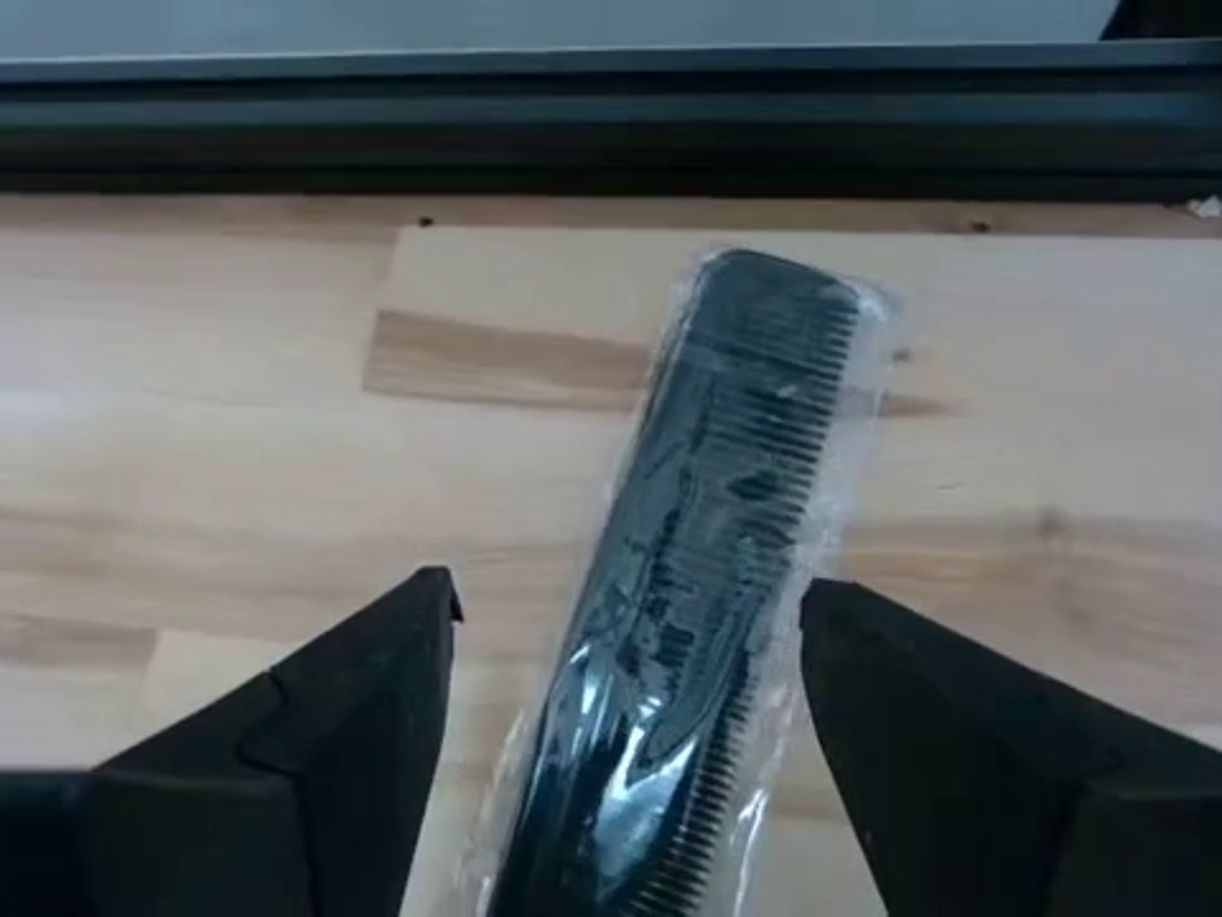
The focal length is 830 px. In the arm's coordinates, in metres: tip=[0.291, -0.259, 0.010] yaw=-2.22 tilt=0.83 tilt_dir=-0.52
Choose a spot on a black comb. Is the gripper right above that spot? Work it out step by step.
Black comb: at (625, 818)
Spot straight below the gripper: (634, 644)
Offset right in the picture ≈ -0.003 m
Offset up in the picture ≈ -0.026 m
Picture right, in the arm's axes = (cos(yaw), sin(yaw)) = (cos(-2.22), sin(-2.22)) = (-0.605, -0.797)
Picture up, in the arm's axes = (-sin(yaw), cos(yaw)) = (0.797, -0.605)
Move = offset right · picture right + offset up · picture up = -0.003 · (-0.605, -0.797) + (-0.026) · (0.797, -0.605) = (-0.019, 0.018) m
Goal = tip + move = (0.291, -0.259) + (-0.019, 0.018) = (0.272, -0.241) m
Distance to move = √((-0.019)² + 0.018²) = 0.026 m
Lined up (within 0.02 m)? 0.026 ≥ 0.02, so no
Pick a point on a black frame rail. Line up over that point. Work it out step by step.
Black frame rail: at (1126, 118)
Spot straight below the gripper: (634, 644)
Offset right in the picture ≈ 0.093 m
Offset up in the picture ≈ 0.089 m
Picture right, in the arm's axes = (cos(yaw), sin(yaw)) = (cos(-2.22), sin(-2.22)) = (-0.605, -0.797)
Picture up, in the arm's axes = (-sin(yaw), cos(yaw)) = (0.797, -0.605)
Move = offset right · picture right + offset up · picture up = 0.093 · (-0.605, -0.797) + 0.089 · (0.797, -0.605) = (0.015, -0.128) m
Goal = tip + move = (0.291, -0.259) + (0.015, -0.128) = (0.306, -0.387) m
Distance to move = √(0.015² + (-0.128)²) = 0.129 m
Lined up already (within 0.02 m)? 0.129 ≥ 0.02, so no
